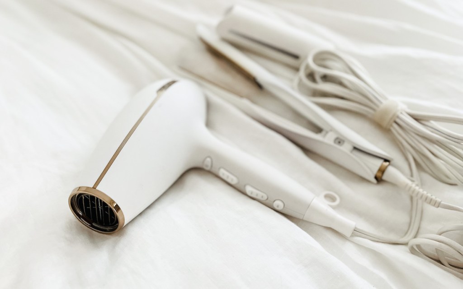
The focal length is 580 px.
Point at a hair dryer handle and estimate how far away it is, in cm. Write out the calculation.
Location: (268, 185)
Opposite edges: (203, 148), (351, 231)
Apparent size = √((351 − 203)² + (231 − 148)²) = 170 px
Real size ≈ 16.5 cm
Depth = focal length × real size ÷ apparent size = 580 × 16.5 ÷ 170 = 56.3 cm
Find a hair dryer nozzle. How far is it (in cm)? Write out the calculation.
Location: (96, 210)
Opposite edges: (71, 193), (121, 227)
Apparent size = √((121 − 71)² + (227 − 193)²) = 60 px
Real size ≈ 5.5 cm
Depth = focal length × real size ÷ apparent size = 580 × 5.5 ÷ 60 = 53.2 cm
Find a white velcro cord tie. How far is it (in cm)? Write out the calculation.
Location: (388, 113)
Opposite edges: (377, 123), (400, 102)
Apparent size = √((400 − 377)² + (123 − 102)²) = 31 px
Real size ≈ 3.2 cm
Depth = focal length × real size ÷ apparent size = 580 × 3.2 ÷ 31 = 59.9 cm
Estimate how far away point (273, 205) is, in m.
0.564
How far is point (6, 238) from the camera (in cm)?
51.3
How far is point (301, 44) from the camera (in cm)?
66.5
